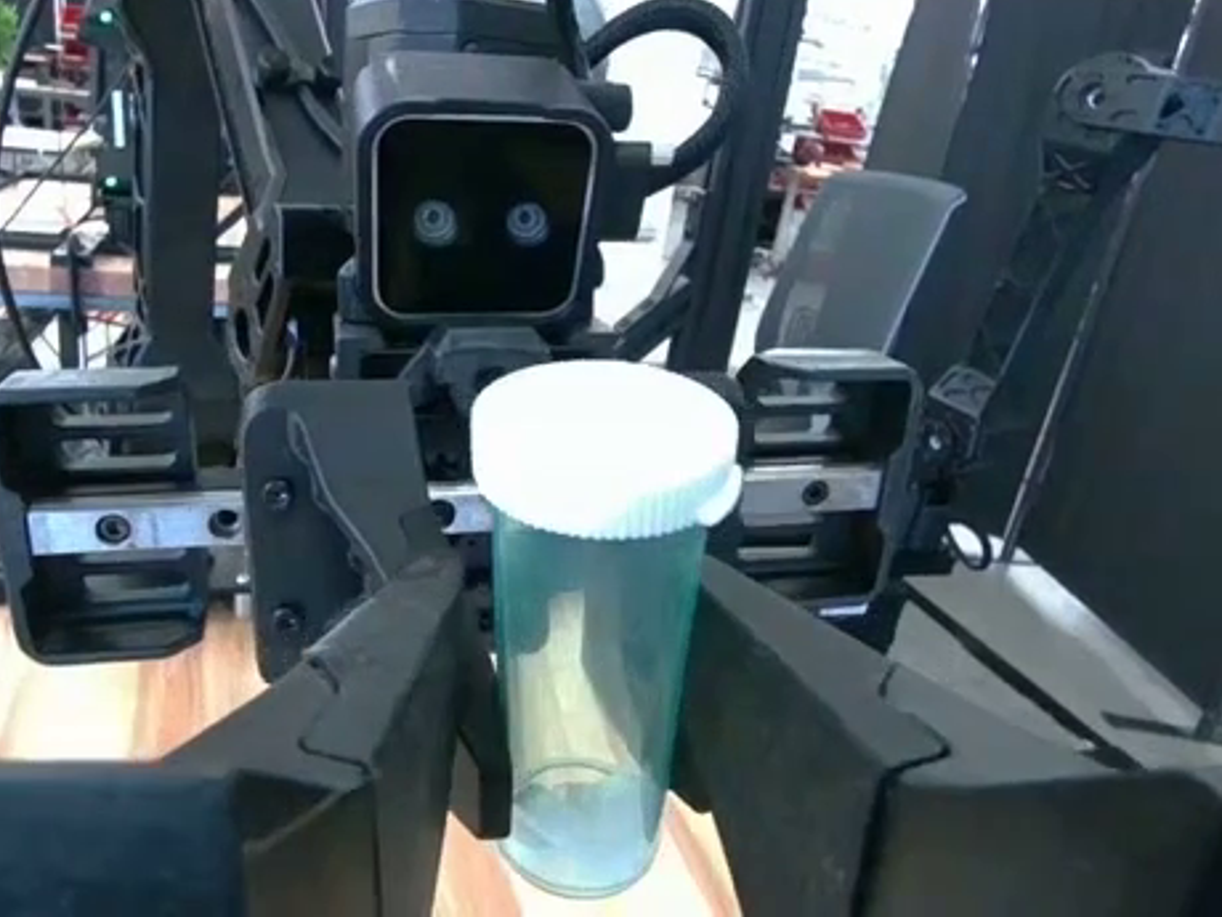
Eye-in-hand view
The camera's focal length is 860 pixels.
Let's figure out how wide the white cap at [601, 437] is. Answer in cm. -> That'd be about 2.8 cm.
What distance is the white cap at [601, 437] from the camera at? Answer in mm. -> Roughly 92 mm from the viewpoint.
